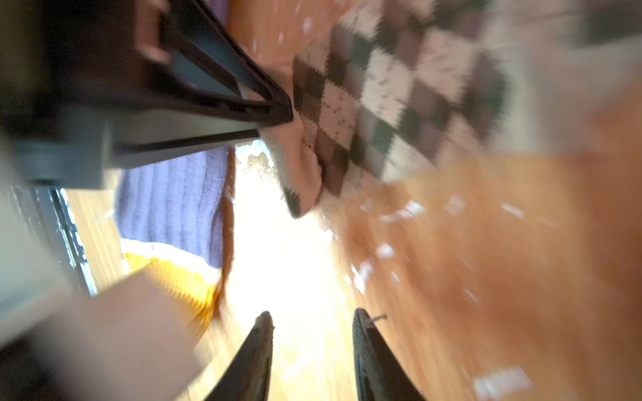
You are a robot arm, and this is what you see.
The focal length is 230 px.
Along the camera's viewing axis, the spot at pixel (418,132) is five inches out.
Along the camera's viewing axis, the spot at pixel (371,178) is five inches out.
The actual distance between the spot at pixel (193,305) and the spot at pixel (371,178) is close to six inches.
